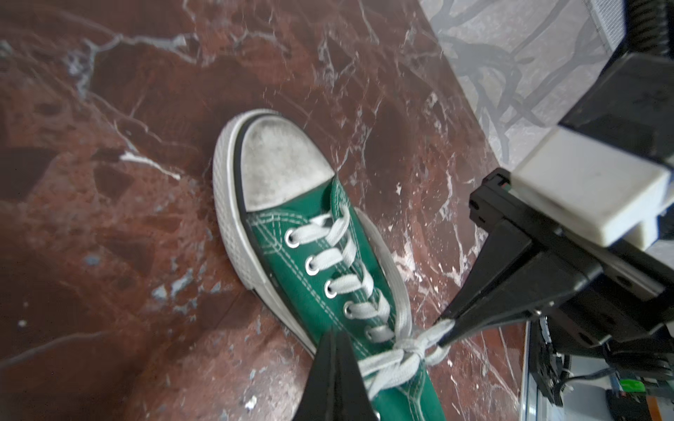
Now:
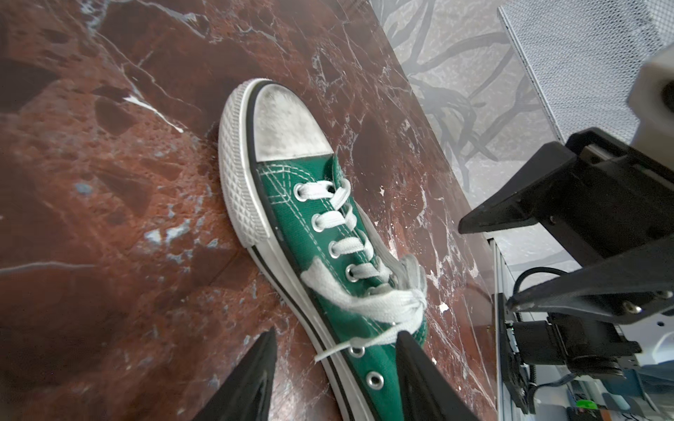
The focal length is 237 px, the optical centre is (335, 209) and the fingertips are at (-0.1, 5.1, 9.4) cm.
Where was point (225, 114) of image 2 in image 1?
[215, 160]
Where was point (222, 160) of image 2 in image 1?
[216, 207]
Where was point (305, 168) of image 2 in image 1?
[297, 211]
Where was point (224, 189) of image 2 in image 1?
[222, 234]
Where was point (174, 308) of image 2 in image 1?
[184, 356]
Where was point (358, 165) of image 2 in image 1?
[371, 166]
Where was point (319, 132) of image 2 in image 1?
[316, 156]
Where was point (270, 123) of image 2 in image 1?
[258, 168]
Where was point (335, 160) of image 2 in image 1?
[335, 183]
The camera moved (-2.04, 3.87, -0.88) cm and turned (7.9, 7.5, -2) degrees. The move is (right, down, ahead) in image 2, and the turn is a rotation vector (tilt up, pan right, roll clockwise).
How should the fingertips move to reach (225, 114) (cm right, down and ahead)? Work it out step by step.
Same point in image 1: (215, 160)
Lens distortion: small
Corrected for the turn = (215, 160) rotated by (-7.9, -7.5, 2) degrees = (177, 186)
Shift in y = 186 − 114 = 72 px
Pixels from centre = 186 − 209 = -23 px
Depth = (focal length × move down − pixels from centre × move ahead) ÷ shift = (237 × 3.87 − (-23) × (-0.88)) ÷ 72 = (917.19 − 20.24) ÷ 72 = 896.95 ÷ 72 = 12.5 cm
Right of the camera ≈ -5.8 cm
Down from the camera ≈ -4.7 cm
From the fingertips = (right, down, depth) − fingertips = (-5.8, -4.7, 12.5) − (-0.1, 5.1, 9.4) = (-5.7, -9.8, 3.1) cm
Is that point where the fingertips would close? no
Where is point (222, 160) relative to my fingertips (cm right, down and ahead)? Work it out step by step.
Same point in image 1: (216, 207)
Lens distortion: small
Corrected for the turn = (216, 207) rotated by (-7.9, -7.5, 2) degrees = (173, 236)
Shift in y = 236 − 160 = 76 px
Pixels from centre = 236 − 209 = 27 px
Depth = (focal length × move down − pixels from centre × move ahead) ÷ shift = (237 × 3.87 − 27 × (-0.88)) ÷ 76 = (917.19 − (-23.76)) ÷ 76 = 940.95 ÷ 76 = 12.4 cm
Right of the camera ≈ -5.9 cm
Down from the camera ≈ -2.4 cm
From the fingertips = (right, down, depth) − fingertips = (-5.9, -2.4, 12.4) − (-0.1, 5.1, 9.4) = (-5.8, -7.5, 3.0) cm
Is that point where the fingertips would close? no
